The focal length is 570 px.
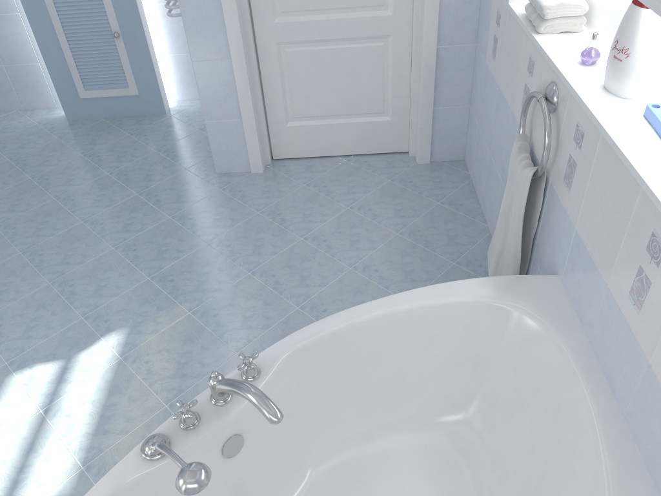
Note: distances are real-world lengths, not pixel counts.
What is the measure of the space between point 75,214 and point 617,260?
268 centimetres

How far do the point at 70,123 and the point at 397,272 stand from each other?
2.68 metres

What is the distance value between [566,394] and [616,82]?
88 cm

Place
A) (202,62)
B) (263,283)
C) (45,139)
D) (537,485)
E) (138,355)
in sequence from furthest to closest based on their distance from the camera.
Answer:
(45,139), (202,62), (263,283), (138,355), (537,485)

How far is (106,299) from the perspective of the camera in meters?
2.57

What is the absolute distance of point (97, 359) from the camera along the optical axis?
231 centimetres

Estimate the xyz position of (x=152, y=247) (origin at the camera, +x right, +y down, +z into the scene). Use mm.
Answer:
(-884, -2, 2836)

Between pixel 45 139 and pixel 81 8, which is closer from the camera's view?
pixel 81 8

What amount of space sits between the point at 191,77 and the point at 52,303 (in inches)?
80.3

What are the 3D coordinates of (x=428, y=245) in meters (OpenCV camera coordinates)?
(0.47, -0.01, 2.72)

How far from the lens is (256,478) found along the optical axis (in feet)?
5.54

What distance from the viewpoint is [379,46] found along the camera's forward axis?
2969 millimetres

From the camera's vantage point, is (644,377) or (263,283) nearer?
(644,377)

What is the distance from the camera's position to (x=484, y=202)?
2.85 m

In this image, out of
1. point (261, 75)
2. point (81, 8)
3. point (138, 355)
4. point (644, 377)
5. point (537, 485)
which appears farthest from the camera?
point (81, 8)

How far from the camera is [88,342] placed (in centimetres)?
238

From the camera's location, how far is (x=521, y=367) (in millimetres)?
1786

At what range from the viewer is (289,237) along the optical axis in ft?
9.29

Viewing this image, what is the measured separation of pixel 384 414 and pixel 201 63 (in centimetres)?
197

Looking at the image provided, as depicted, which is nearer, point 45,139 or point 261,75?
point 261,75

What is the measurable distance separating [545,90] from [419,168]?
140cm

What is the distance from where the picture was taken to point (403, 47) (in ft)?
9.74

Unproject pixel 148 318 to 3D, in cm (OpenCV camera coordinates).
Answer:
(-79, 30, 247)
